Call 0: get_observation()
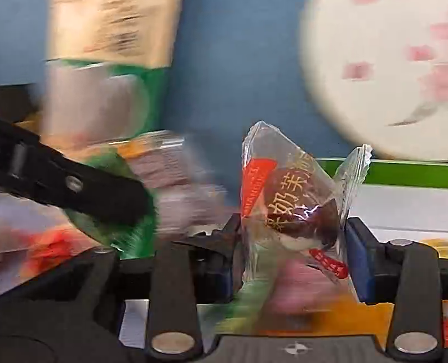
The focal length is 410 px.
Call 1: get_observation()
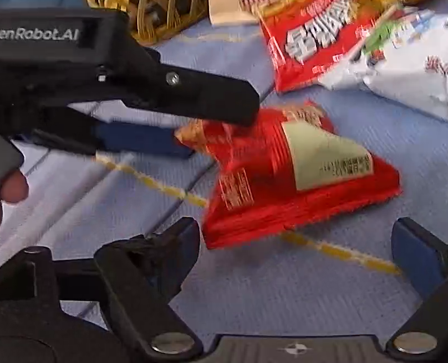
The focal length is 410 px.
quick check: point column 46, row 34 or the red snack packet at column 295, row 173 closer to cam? Point column 46, row 34 is closest.
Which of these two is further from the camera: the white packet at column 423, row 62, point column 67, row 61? Farther: the white packet at column 423, row 62
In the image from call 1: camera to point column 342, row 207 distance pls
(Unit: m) Depth: 0.161m.
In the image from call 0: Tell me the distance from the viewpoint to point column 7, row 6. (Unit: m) About 0.538m from the camera.
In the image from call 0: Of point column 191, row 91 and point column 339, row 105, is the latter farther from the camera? No
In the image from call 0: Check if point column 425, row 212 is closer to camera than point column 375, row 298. No
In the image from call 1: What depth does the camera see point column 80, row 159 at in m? That's 0.291m.
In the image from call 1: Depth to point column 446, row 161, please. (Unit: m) 0.168m from the camera.
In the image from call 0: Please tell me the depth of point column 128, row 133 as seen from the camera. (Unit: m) It's roughly 0.406m from the lens.
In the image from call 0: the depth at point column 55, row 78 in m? Point column 55, row 78 sits about 0.413m away.
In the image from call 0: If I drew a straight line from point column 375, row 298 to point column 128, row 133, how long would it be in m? 0.350m
